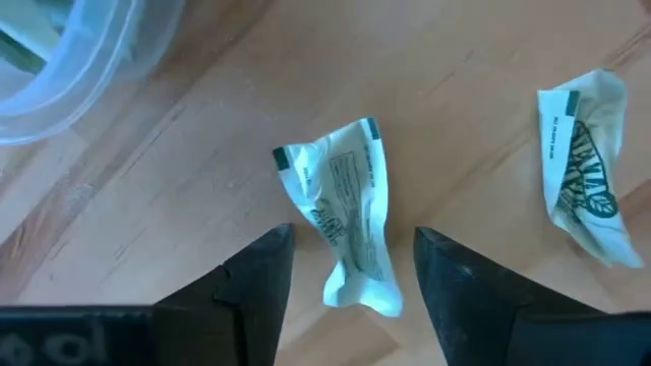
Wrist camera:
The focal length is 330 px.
For a straight-on approach to the pale green-and-white Stevia packet, shift the end effector 5 mm to the left and 20 mm up.
Relative to the camera, the pale green-and-white Stevia packet sits at a depth of 98 mm.
